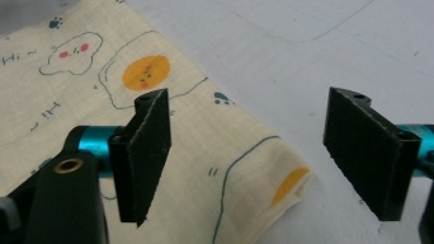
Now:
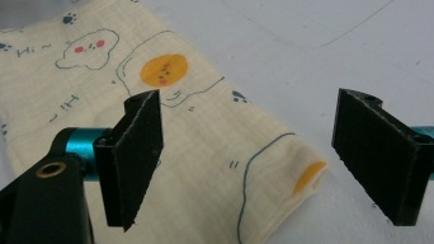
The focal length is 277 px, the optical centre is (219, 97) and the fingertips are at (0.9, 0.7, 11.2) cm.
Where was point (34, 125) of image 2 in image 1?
[15, 134]
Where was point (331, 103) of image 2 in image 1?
[321, 102]
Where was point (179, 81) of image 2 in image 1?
[160, 84]
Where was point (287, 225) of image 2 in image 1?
[267, 237]
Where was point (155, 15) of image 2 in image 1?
[140, 15]
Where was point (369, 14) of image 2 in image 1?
[365, 3]
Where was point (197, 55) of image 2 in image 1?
[180, 55]
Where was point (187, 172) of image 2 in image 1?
[165, 180]
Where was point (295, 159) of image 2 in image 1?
[277, 165]
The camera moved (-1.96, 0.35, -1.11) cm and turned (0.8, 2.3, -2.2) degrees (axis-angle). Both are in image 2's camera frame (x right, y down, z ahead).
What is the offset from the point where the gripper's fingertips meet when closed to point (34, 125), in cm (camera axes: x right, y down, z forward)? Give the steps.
Match in image 1: (15, 134)
Lens distortion: small
Without the rotation = (15, 134) rotated by (-0.8, -2.3, 2.2) degrees = (-4, 131)
Disparity in x = -4 - 34 = -38 px
Pixels from centre = -4 - 219 = -223 px
Depth = (focal length × move right - pixels from centre × move ahead) / disparity = (277 × (-1.96) - (-223) × (-1.11)) / (-38) = (-542.92 - 247.53) / (-38) = -790.45 / (-38) = 20.8 cm
Right of the camera = (x - centre x) × depth / focal length = (34 - 219) × 20.8 / 277 = -13.9 cm
Down from the camera = (y - centre y) × depth / focal length = (125 - 97) × 20.8 / 277 = 2.1 cm
From the fingertips = (right, down, depth) - fingertips = (-13.9, 2.1, 20.8) - (0.9, 0.7, 11.2) = (-14.8, 1.4, 9.6) cm
Between the fingers? no
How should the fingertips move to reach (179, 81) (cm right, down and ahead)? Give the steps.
Match in image 1: (160, 84)
Lens distortion: small
Without the rotation = (160, 84) rotated by (-0.8, -2.3, 2.2) degrees = (149, 85)
Disparity in x = 149 - 179 = -30 px
Pixels from centre = 149 - 219 = -70 px
Depth = (focal length × move right - pixels from centre × move ahead) / disparity = (277 × (-1.96) - (-70) × (-1.11)) / (-30) = (-542.92 - 77.7) / (-30) = -620.62 / (-30) = 20.7 cm
Right of the camera = (x - centre x) × depth / focal length = (179 - 219) × 20.7 / 277 = -3.0 cm
Down from the camera = (y - centre y) × depth / focal length = (81 - 97) × 20.7 / 277 = -1.2 cm
From the fingertips = (right, down, depth) - fingertips = (-3.0, -1.2, 20.7) - (0.9, 0.7, 11.2) = (-3.9, -1.9, 9.5) cm
Between the fingers? no
